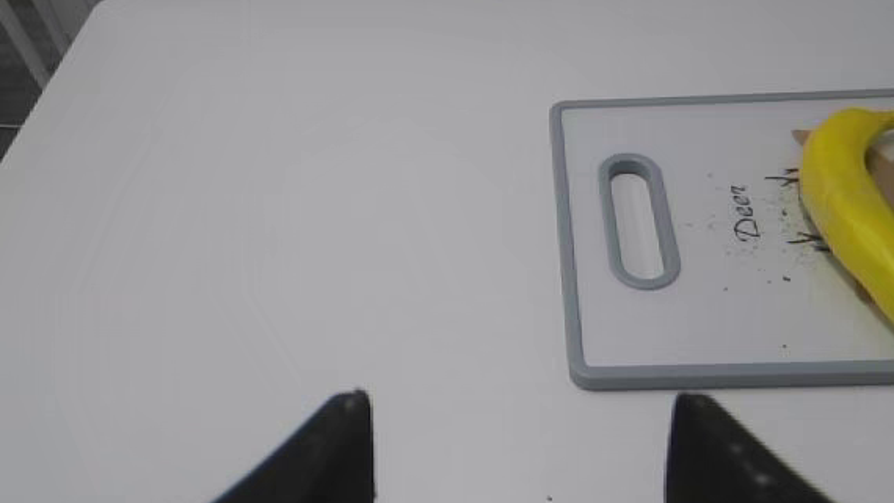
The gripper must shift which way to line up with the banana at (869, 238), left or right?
right
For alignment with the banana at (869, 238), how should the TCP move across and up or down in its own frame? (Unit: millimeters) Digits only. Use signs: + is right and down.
189, 68
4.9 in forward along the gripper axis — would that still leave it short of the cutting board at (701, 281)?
Yes
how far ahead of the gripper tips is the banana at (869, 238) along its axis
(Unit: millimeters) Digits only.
287
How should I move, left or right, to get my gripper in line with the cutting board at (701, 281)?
right
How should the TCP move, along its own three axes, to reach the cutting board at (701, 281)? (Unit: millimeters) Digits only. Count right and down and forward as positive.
106, 98, 300
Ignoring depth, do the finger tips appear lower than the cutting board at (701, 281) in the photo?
Yes
